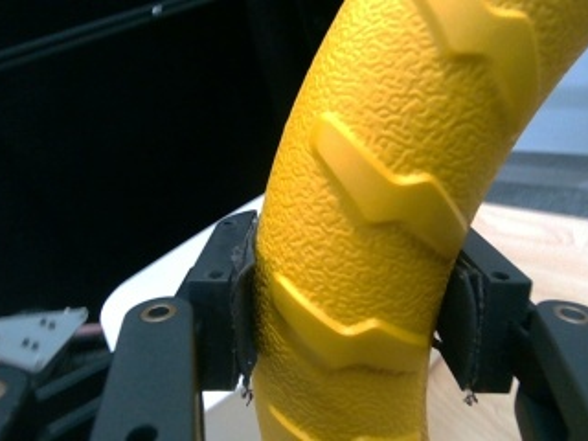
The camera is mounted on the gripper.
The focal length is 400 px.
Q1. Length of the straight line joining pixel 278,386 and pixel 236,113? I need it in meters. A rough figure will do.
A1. 1.5

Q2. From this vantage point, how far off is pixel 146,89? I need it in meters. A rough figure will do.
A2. 1.3

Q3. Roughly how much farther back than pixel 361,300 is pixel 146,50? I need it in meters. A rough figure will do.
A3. 1.1

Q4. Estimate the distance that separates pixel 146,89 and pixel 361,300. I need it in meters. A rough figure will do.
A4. 1.3

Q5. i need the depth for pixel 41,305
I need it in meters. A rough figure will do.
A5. 1.2

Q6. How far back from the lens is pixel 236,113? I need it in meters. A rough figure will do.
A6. 1.5

